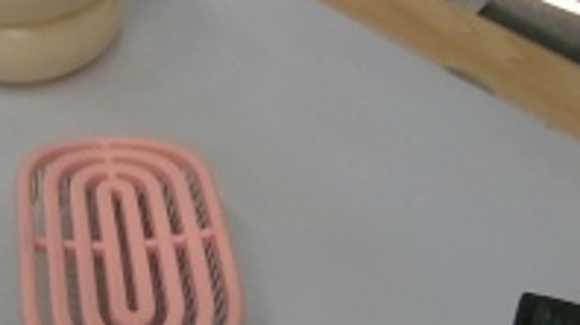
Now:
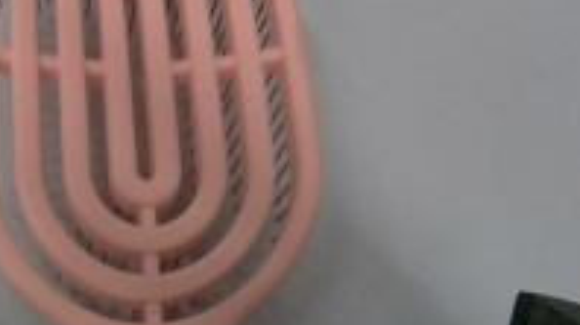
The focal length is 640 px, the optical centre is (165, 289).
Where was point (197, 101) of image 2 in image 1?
[163, 263]
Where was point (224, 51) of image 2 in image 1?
[177, 232]
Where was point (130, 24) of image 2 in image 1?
[118, 219]
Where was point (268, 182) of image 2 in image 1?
[210, 312]
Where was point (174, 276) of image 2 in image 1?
out of view
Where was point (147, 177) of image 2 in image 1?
[134, 310]
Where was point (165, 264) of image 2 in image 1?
out of view
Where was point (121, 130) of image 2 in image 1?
[116, 282]
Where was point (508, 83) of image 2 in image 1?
[374, 241]
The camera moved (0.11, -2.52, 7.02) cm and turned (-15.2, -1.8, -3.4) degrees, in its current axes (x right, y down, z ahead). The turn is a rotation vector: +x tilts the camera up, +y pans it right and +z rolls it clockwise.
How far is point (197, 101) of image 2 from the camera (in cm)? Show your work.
Same point in image 1: (163, 263)
Lens distortion: small
Corrected for the turn = (163, 263) rotated by (15.2, 1.8, 3.4) degrees = (190, 87)
Shift in y = 87 - 101 = -14 px
Pixels from centre = 87 - 289 = -202 px
Depth = (focal length * move down - pixels from centre * move ahead) / shift = (640 * (-2.52) - (-202) * 7.02) / (-14) = (-1612.8 - (-1418.04)) / (-14) = -194.76 / (-14) = 13.9 cm
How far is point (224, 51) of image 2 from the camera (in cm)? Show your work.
Same point in image 1: (177, 232)
Lens distortion: small
Corrected for the turn = (177, 232) rotated by (15.2, 1.8, 3.4) degrees = (207, 54)
Shift in x = 207 - 224 = -17 px
Pixels from centre = 207 - 165 = 42 px
Depth = (focal length * move right - pixels from centre * move ahead) / shift = (640 * 0.11 - 42 * 7.02) / (-17) = (70.4 - 294.84) / (-17) = -224.44 / (-17) = 13.2 cm
